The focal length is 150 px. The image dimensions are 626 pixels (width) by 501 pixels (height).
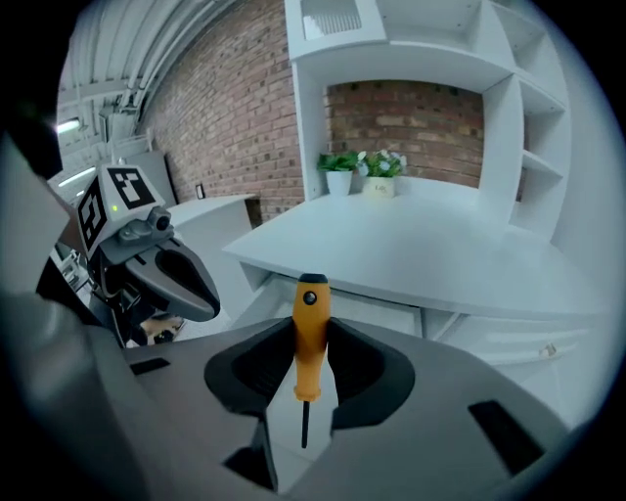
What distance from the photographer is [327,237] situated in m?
0.273

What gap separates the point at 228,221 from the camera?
79.3 centimetres

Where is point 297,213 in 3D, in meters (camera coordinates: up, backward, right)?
(0.095, -0.413, -0.043)

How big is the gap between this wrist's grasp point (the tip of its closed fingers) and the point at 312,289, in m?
0.022

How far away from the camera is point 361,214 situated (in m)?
0.373

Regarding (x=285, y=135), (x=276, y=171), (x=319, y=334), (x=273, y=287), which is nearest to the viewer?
(x=319, y=334)

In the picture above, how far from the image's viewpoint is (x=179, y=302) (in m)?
0.104

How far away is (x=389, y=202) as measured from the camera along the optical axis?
1.551 feet

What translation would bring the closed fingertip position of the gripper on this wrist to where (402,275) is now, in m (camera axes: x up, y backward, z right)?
(0.017, -0.062, 0.121)

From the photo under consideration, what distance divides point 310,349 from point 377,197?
1.870 feet

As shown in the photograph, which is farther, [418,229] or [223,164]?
[223,164]

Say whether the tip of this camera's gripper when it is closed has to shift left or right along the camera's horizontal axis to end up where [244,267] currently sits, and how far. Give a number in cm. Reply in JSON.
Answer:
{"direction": "left", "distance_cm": 14.0}

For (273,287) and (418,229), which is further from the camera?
(273,287)

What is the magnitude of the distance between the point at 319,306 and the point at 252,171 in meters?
1.079

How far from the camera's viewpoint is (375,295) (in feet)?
0.532

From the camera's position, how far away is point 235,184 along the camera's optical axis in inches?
40.76

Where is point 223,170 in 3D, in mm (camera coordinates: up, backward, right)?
(621, -1013, -726)

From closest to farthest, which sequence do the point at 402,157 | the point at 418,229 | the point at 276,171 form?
1. the point at 418,229
2. the point at 402,157
3. the point at 276,171

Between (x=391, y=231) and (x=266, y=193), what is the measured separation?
90.8cm

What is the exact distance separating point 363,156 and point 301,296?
541 millimetres

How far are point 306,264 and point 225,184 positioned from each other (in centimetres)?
125.6

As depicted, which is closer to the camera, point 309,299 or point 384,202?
point 309,299

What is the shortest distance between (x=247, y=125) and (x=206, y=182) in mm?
728

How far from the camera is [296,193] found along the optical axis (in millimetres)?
880

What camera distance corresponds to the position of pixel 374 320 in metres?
0.291

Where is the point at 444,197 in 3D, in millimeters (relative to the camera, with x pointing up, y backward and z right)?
(217, -495, 571)

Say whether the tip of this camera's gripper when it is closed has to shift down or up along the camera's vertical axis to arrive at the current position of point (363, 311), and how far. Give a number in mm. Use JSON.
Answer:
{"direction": "down", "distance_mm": 85}
